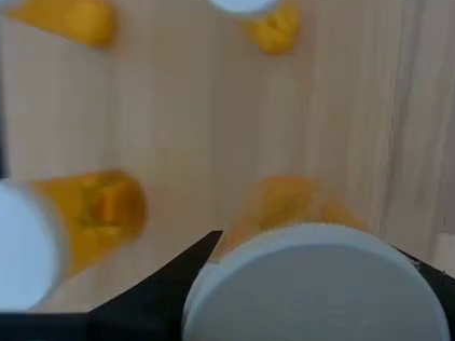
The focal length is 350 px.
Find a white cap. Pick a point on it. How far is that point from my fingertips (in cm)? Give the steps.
Where the fingertips would meet: pixel (293, 251), depth ≈ 11.0 cm
White cap: pixel (318, 300), depth ≈ 5.7 cm
Forward = object depth − fingertip depth = 5.7 − 11.0 = -5.3 cm
Right of the fingertips ≈ -0.1 cm
Down from the fingertips ≈ -0.1 cm
Distance = √(forward² + right² + down²) = √((-5.3)² + (-0.1)² + (-0.1)²) = 5.3 cm
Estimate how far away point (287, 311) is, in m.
0.057
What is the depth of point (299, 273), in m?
0.057
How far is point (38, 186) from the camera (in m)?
0.121
